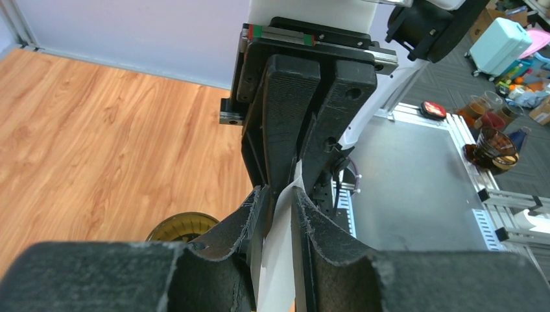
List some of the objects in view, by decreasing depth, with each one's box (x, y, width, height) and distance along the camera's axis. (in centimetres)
1. clear plastic bag: [514, 91, 35, 18]; 285.0 cm
2. light blue suitcase: [465, 18, 67, 63]; 282.6 cm
3. red black tape measure: [420, 101, 27, 20]; 90.6 cm
4. brown glass cup: [464, 127, 55, 43]; 78.8 cm
5. amber glass bowl: [147, 212, 72, 30]; 36.7 cm

